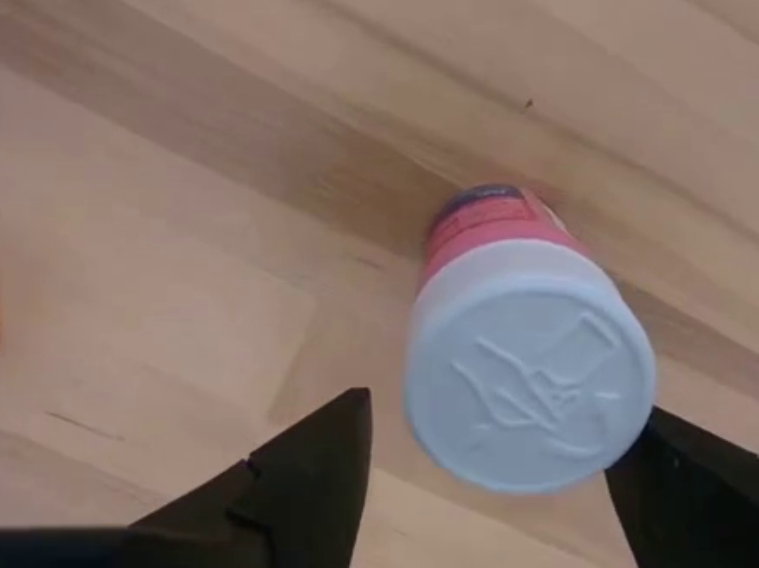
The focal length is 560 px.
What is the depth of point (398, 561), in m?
0.20
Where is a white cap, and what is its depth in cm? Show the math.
Position in the image: (532, 364)
Edges: (530, 240), (530, 491)
Span in the image = 491 − 240 = 251 px
Real span ≈ 3.7 cm
Depth = focal length × real span ÷ span in the image = 560 × 3.7 ÷ 251 = 8.3 cm
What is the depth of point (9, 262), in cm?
16.2
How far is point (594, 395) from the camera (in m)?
0.08
